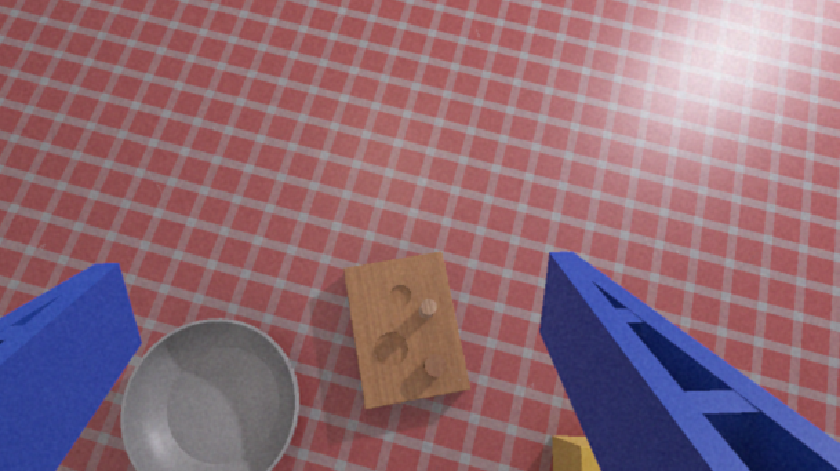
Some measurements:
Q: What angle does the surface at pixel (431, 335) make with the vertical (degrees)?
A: 90 degrees
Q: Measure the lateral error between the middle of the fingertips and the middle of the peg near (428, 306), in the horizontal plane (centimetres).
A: 5 centimetres
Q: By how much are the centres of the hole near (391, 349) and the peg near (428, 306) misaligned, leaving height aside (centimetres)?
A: 4 centimetres
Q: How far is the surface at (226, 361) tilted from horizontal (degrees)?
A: 0 degrees
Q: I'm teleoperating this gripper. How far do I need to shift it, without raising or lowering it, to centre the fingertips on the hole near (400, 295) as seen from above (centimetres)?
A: 5 centimetres
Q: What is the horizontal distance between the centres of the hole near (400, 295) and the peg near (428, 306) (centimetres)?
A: 2 centimetres
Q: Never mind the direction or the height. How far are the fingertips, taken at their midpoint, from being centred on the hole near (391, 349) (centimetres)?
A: 1 centimetre
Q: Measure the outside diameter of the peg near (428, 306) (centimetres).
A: 1 centimetre
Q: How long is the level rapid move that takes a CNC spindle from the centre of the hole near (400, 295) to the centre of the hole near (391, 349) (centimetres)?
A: 4 centimetres
